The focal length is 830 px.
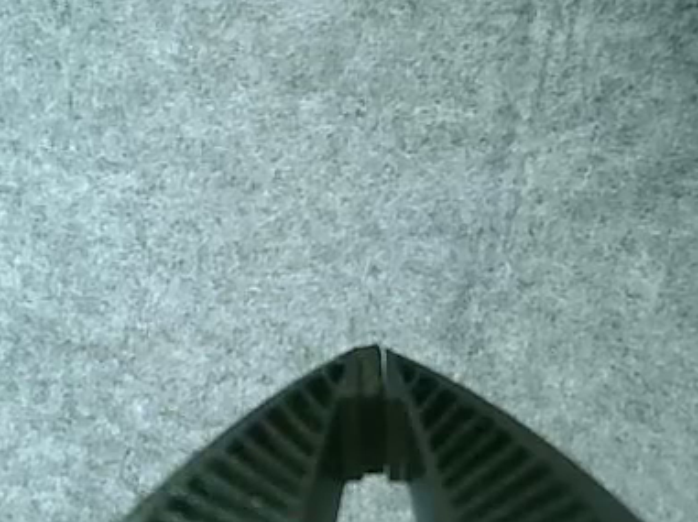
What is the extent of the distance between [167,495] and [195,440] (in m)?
0.180

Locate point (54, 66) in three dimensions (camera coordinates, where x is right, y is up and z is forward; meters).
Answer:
(-0.093, 0.062, 0.273)

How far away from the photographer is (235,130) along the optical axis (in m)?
0.257

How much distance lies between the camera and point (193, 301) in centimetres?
27.1

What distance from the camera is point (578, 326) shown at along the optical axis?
0.768 feet

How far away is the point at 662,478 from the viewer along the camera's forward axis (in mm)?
232

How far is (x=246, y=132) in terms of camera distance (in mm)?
256

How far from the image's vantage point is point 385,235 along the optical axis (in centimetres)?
24.8

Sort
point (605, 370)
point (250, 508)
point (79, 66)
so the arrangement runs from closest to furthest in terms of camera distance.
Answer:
point (250, 508) → point (605, 370) → point (79, 66)

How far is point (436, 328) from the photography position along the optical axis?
248 mm

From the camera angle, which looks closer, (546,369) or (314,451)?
(314,451)

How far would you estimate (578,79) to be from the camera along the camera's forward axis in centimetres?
22.5

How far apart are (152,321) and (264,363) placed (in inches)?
1.57

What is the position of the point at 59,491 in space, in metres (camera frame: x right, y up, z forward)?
(-0.097, -0.078, 0.296)

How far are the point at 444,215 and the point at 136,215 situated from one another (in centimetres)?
10.0

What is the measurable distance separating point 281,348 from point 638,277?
11.1 centimetres

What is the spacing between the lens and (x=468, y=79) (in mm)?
233

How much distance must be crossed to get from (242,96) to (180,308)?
0.233ft

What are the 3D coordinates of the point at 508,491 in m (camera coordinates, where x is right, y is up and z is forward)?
(0.019, -0.027, 0.098)

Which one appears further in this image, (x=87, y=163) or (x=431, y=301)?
(x=87, y=163)

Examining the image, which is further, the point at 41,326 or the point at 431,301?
the point at 41,326

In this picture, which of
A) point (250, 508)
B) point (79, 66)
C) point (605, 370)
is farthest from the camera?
point (79, 66)

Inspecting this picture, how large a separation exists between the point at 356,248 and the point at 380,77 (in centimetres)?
5.1
